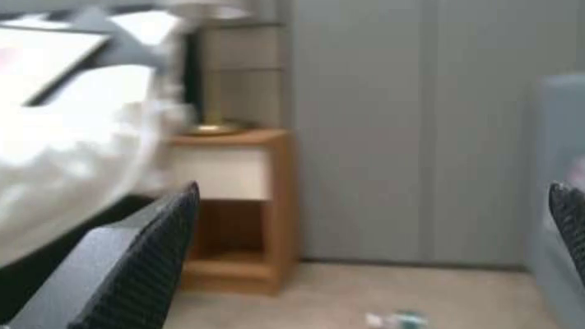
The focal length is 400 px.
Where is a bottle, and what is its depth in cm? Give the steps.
Pixel: (397, 323)
Edge pixels: (366, 325), (427, 325)
Apparent size = 427 - 366 = 61 px
Physical size ≈ 19.1 cm
Distance from the camera = focal length × physical size / apparent size = 400 × 19.1 / 61 = 125.2 cm
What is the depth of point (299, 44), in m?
1.57
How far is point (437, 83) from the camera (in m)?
1.50
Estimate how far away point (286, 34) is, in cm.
157.4
